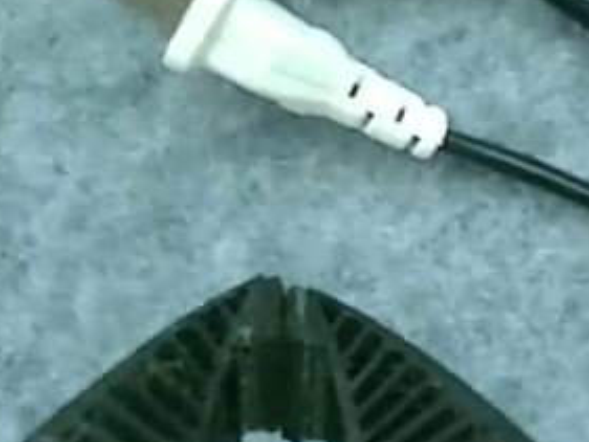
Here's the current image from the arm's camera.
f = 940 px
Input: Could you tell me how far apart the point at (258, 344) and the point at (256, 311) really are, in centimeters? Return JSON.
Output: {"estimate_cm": 0.7}
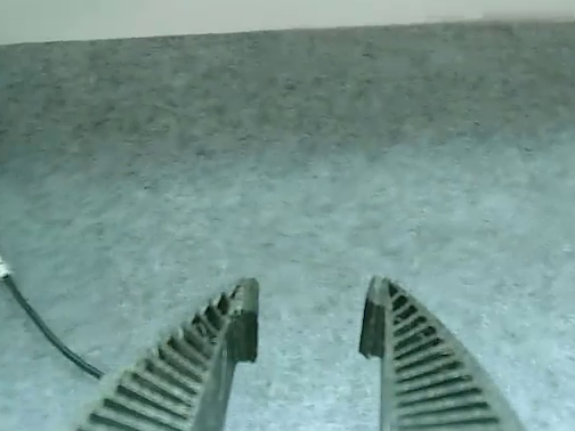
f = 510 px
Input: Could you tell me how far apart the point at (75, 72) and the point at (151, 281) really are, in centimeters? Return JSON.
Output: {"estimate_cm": 16.1}
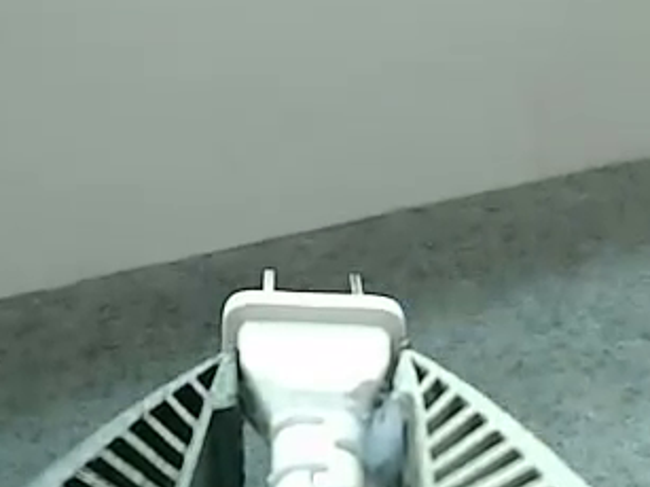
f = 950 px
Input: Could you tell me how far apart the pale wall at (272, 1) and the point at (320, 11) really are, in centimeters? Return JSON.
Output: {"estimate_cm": 3.1}
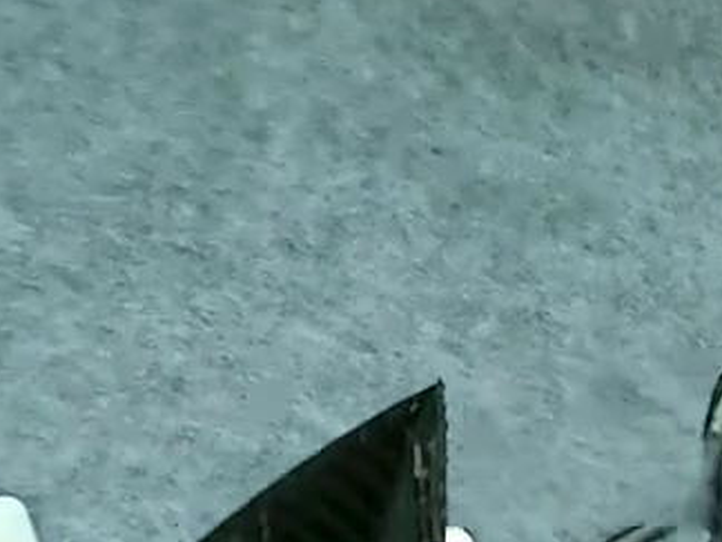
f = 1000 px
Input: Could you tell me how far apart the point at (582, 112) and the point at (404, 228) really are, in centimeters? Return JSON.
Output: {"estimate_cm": 4.2}
